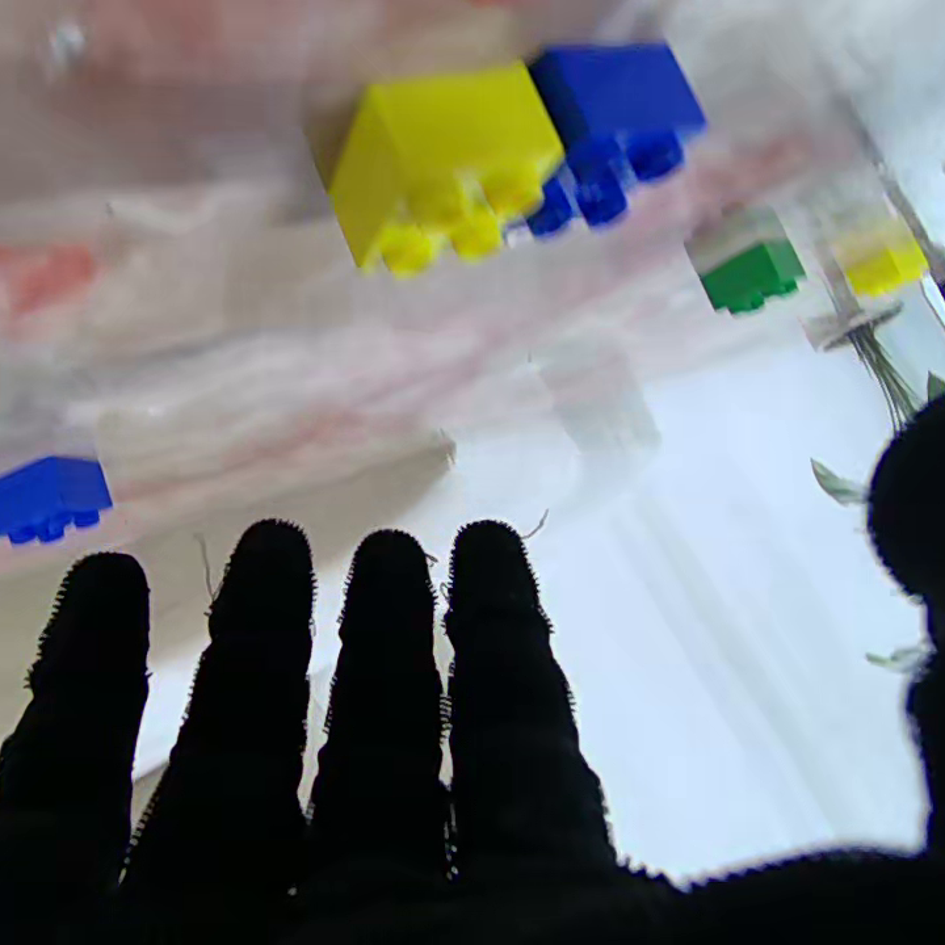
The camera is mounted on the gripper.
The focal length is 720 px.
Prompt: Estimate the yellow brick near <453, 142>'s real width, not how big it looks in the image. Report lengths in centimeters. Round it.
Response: 4

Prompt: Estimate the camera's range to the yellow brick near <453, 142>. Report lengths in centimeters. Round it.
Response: 12

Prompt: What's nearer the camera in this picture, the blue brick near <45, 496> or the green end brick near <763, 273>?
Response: blue brick

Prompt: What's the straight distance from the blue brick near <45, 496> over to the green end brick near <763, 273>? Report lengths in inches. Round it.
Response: 13

